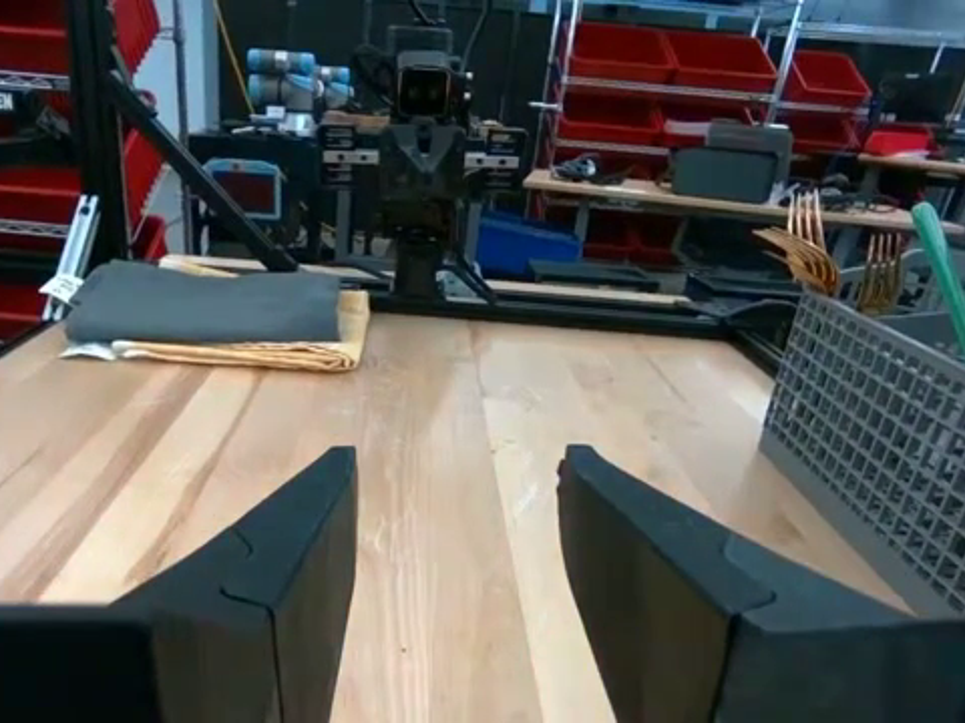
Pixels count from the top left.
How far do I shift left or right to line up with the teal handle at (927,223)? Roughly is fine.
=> 28 centimeters to the right
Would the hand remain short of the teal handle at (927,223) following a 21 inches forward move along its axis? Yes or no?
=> no
